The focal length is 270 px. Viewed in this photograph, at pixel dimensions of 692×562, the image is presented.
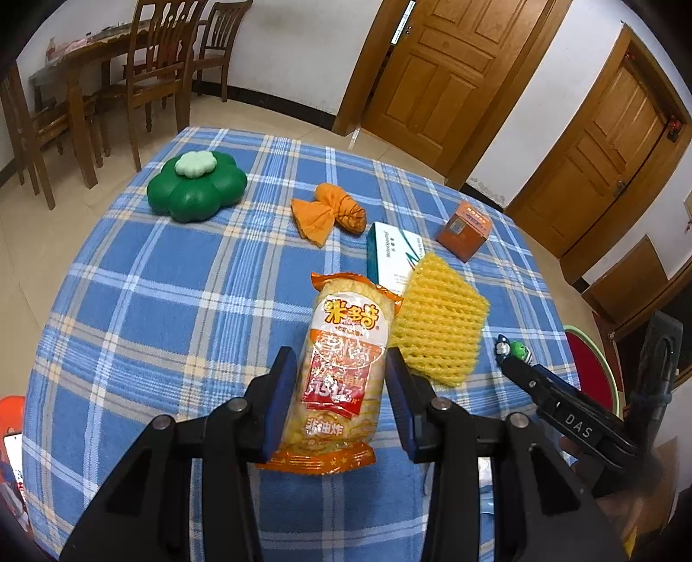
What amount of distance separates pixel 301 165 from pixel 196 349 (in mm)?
236

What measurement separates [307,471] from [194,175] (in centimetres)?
22.5

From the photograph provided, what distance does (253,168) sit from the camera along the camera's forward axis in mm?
260

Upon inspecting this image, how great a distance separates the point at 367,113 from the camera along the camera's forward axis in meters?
1.740

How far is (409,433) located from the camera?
7.1 centimetres

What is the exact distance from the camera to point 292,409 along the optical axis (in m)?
0.103

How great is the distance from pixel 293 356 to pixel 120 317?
5.18 inches

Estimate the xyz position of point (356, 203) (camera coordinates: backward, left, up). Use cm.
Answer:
(-23.3, -1.2, 7.4)

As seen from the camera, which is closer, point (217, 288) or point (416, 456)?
point (416, 456)

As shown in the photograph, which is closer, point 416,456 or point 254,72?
point 416,456

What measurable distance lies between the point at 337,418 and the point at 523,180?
1894mm

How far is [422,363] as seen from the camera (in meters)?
0.171

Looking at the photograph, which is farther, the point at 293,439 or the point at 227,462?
the point at 293,439

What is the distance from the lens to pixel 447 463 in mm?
52

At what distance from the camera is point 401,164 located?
5.423 feet

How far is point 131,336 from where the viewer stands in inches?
5.16

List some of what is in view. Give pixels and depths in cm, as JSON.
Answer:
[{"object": "orange wrapper", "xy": [329, 214], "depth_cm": 22.7}, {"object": "blue checked table", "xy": [173, 281], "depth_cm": 16.3}, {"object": "orange snack packet", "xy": [342, 372], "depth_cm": 10.8}, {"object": "green flower-shaped case", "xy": [197, 186], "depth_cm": 18.6}]

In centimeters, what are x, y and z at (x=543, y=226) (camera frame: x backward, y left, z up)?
(-169.6, -164.8, 49.1)
